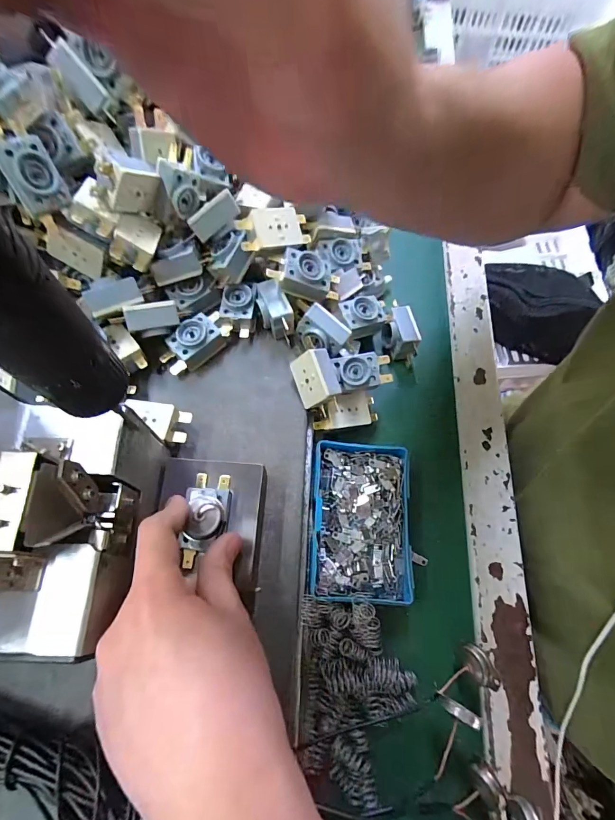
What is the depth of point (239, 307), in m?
0.297
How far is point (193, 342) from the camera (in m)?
0.290
